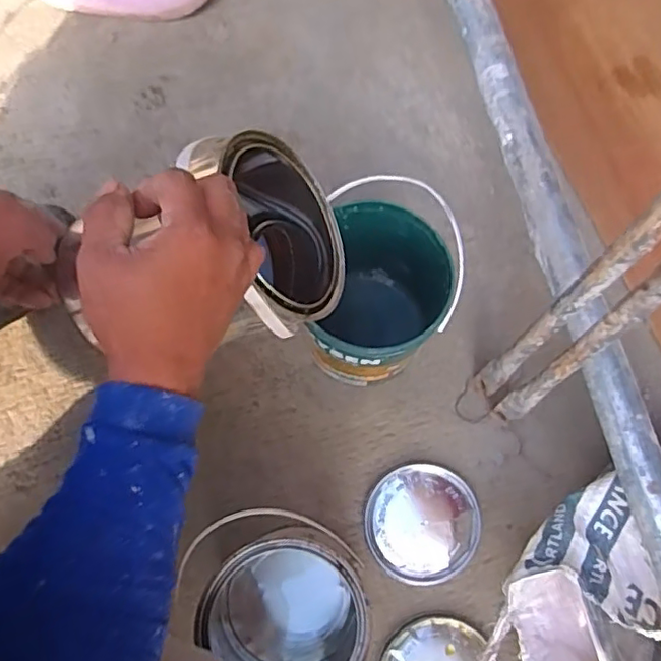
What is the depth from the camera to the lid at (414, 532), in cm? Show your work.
Edge pixels: (423, 462), (423, 587)
Real size across the line of sight ≈ 16.2 cm
Size in pixels = 587 − 462 = 125 px
Focal length ≈ 590 px
Depth = focal length × real size ÷ size in pixels = 590 × 16.2 ÷ 125 = 76.5 cm
